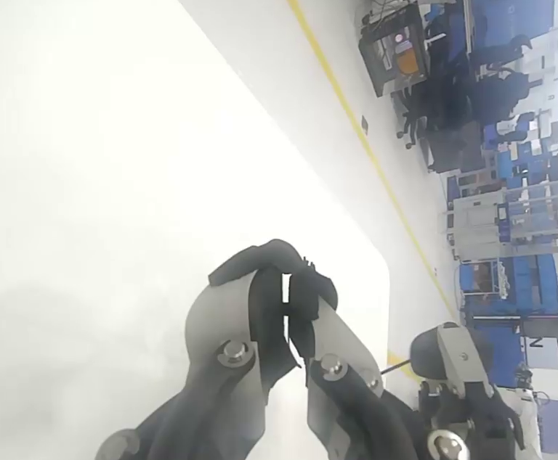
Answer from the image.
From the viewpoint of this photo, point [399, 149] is one hundred thirty-six inches away.
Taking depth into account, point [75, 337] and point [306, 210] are thirteen inches apart.
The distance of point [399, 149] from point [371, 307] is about one hundred twenty-five inches.
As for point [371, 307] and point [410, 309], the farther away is point [410, 309].
